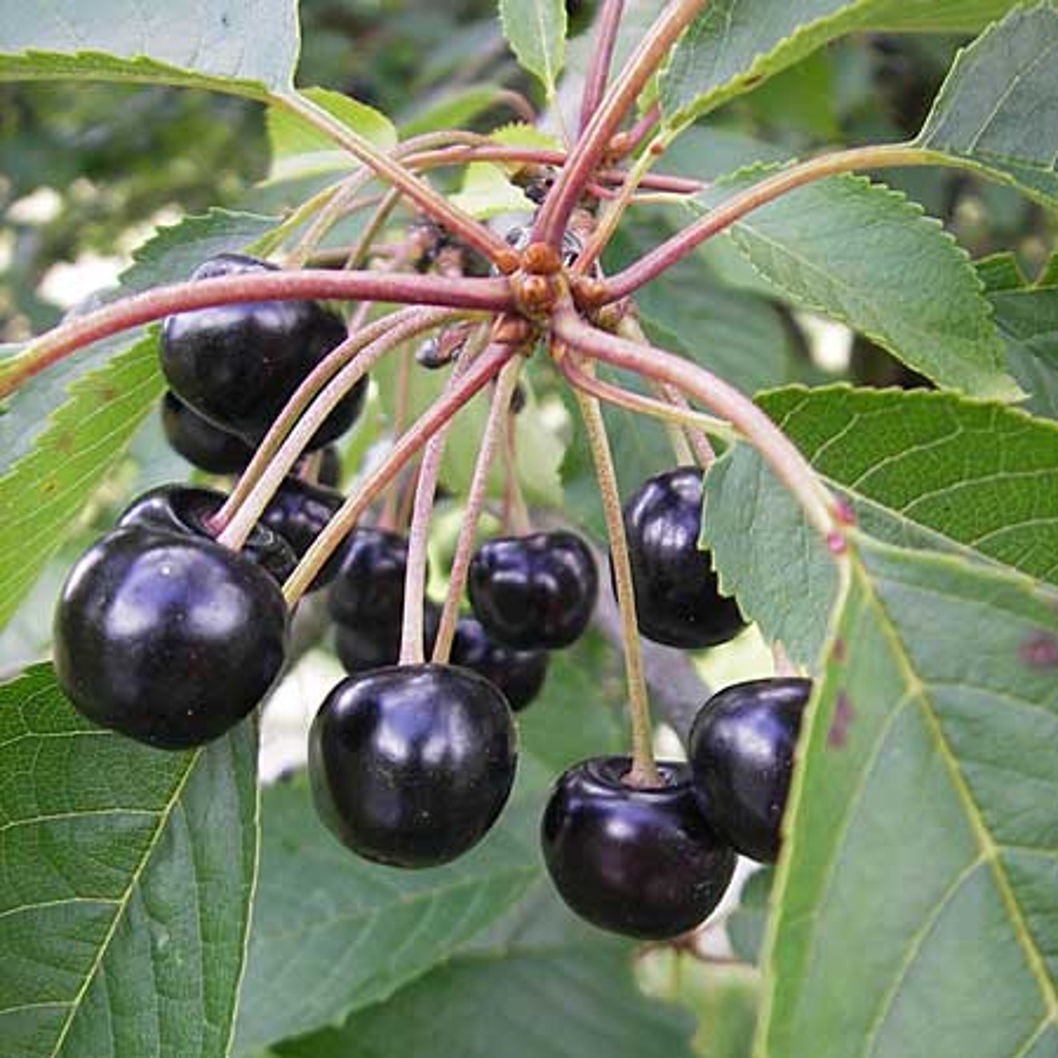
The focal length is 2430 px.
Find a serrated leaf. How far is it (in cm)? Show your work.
Pixel: (875, 276)
Edge pixels: (722, 182), (1019, 393)
Apparent span = sqrt((1019 - 722)**2 + (393 - 182)**2) = 364 px
Real span ~ 3.5 cm
Distance from the camera = focal length * real span / apparent span = 2430 * 3.5 / 364 = 23.4 cm
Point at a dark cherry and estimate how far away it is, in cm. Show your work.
Pixel: (168, 635)
Edge pixels: (55, 621), (285, 652)
Apparent span = sqrt((285 - 55)**2 + (652 - 621)**2) = 232 px
Real span ~ 1.9 cm
Distance from the camera = focal length * real span / apparent span = 2430 * 1.9 / 232 = 19.9 cm
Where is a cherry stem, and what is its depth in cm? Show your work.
Pixel: (621, 591)
Edge pixels: (560, 351), (650, 784)
Apparent span = sqrt((650 - 560)**2 + (784 - 351)**2) = 442 px
Real span ~ 4.1 cm
Distance from the camera = focal length * real span / apparent span = 2430 * 4.1 / 442 = 22.5 cm
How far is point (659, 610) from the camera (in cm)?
23.2
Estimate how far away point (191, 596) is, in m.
0.197
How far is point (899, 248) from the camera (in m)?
0.231
